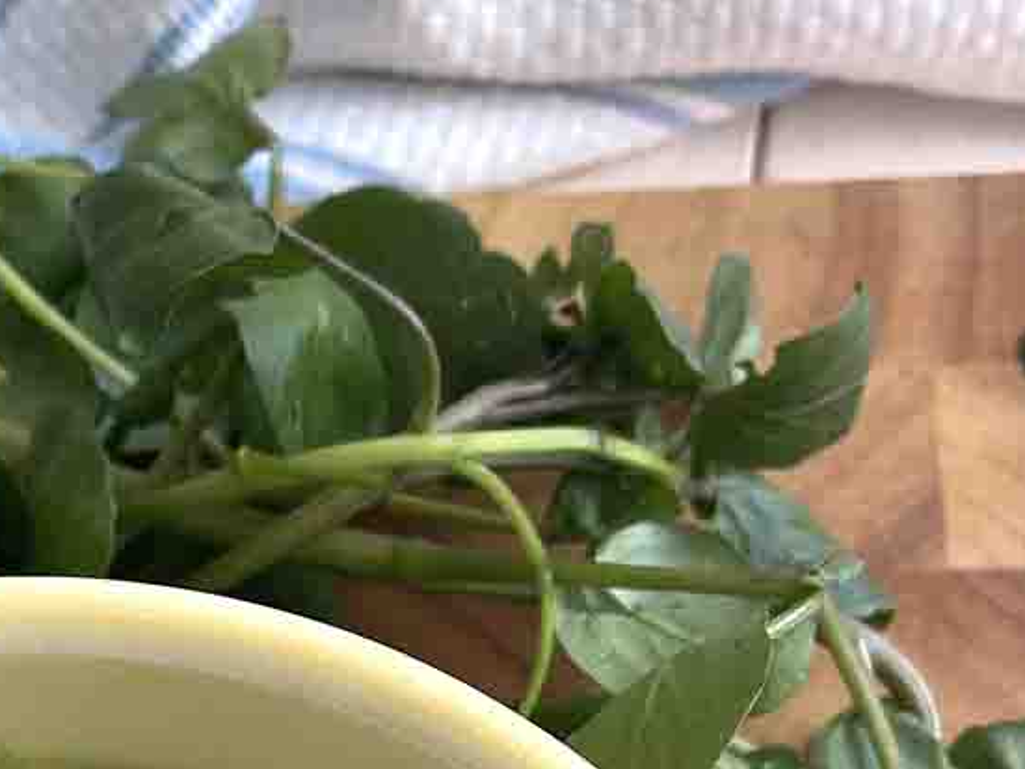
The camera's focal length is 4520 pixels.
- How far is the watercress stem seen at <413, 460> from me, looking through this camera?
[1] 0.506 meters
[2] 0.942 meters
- [1]
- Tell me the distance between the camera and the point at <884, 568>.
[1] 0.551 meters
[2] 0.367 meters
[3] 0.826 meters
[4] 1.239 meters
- [1]
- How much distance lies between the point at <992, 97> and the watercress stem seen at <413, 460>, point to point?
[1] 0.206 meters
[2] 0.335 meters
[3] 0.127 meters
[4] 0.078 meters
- [3]
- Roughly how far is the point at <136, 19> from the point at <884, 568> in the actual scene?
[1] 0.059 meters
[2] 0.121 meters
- [2]
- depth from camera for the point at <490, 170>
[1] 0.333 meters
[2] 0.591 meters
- [2]
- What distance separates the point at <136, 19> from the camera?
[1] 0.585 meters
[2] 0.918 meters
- [1]
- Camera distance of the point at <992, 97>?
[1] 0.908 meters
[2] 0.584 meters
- [2]
